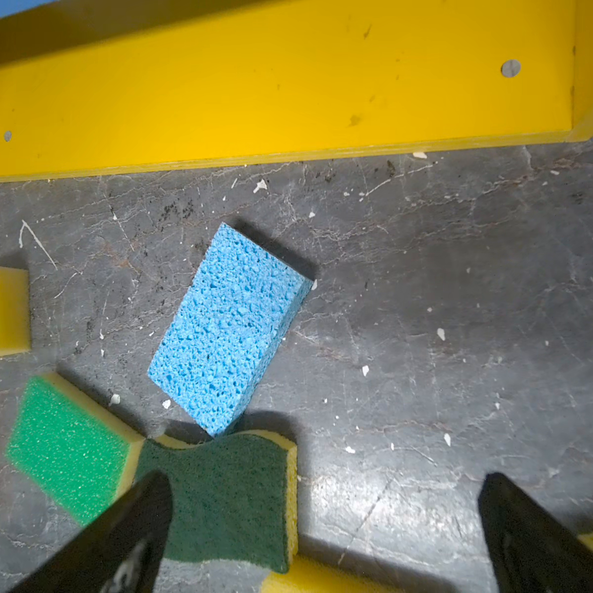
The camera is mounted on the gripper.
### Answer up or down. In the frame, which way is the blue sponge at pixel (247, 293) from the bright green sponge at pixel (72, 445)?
up

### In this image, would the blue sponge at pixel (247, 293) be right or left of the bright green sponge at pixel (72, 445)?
right

